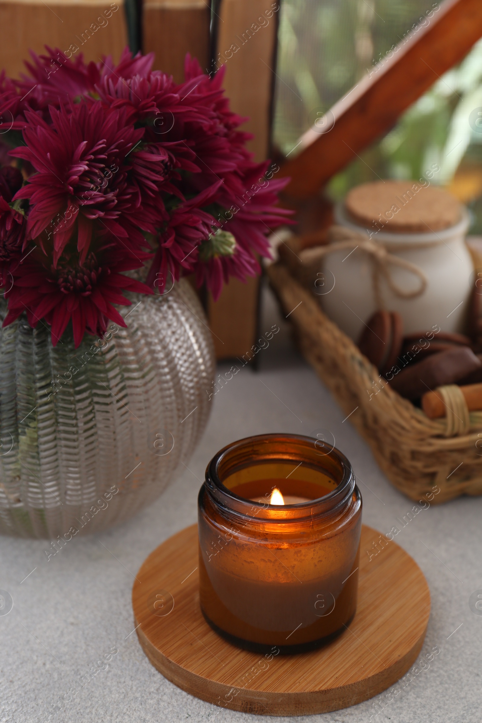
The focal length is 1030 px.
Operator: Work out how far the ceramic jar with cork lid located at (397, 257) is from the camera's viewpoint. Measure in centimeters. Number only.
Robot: 59.9
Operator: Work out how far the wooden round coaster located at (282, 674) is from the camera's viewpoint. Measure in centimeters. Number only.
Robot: 42.9
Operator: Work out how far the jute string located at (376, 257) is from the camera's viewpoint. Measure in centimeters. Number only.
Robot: 59.3
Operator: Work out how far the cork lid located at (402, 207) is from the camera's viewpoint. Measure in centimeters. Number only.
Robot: 61.3
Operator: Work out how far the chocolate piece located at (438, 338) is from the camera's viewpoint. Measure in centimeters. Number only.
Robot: 57.2
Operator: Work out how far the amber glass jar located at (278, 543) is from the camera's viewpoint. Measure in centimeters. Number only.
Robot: 42.0
